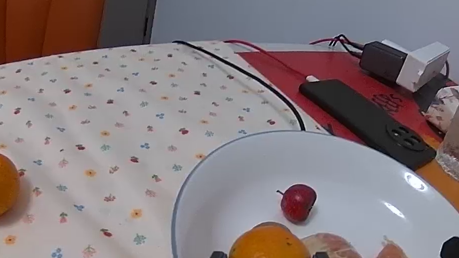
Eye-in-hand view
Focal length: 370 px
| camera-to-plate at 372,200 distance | 28.2 cm |
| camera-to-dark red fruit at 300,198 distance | 24.5 cm |
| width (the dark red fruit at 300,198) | 2.5 cm |
